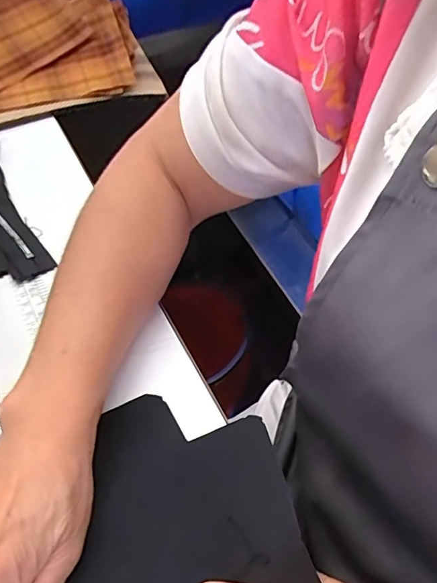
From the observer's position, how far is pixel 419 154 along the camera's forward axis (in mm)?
207

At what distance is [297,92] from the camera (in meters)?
0.282

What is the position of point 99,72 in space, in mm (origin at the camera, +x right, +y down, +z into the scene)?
(-112, -198, 544)

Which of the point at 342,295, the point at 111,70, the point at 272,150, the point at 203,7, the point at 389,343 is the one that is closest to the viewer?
the point at 389,343

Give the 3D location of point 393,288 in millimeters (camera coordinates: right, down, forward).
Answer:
(75, 1, 205)

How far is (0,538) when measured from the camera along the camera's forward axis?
0.203m

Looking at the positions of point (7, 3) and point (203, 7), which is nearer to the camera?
point (7, 3)

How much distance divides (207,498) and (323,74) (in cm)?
21.8

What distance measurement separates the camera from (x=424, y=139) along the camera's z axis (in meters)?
0.205

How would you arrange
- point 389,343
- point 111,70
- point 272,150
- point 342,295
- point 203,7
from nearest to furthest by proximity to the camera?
point 389,343
point 342,295
point 272,150
point 111,70
point 203,7

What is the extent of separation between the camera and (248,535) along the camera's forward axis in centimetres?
22.3

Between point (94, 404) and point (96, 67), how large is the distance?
15.55 inches

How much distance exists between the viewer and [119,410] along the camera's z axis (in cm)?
29.0

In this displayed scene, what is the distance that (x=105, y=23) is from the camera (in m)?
0.570

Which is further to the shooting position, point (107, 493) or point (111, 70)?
point (111, 70)

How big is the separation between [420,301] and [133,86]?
1.413 ft

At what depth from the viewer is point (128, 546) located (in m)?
0.225

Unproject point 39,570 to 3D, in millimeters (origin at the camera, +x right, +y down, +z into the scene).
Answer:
(-85, 131, 205)

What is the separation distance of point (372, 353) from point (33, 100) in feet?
1.462

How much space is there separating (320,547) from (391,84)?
0.303 meters

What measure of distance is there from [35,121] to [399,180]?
408 mm

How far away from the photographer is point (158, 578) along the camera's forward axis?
21.2 cm
